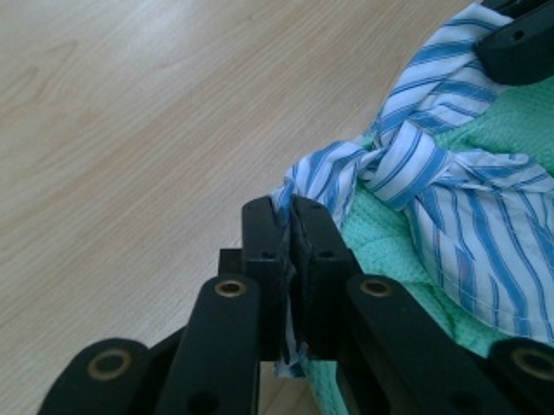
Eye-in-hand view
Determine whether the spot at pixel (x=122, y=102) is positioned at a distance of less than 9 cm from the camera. No
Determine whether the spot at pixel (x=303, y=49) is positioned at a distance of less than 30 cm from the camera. Yes
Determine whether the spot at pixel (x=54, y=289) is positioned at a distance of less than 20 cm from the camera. Yes
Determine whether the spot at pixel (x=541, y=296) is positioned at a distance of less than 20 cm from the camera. Yes
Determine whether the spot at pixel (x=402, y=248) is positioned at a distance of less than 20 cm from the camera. Yes
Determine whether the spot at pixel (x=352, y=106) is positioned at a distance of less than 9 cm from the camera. No
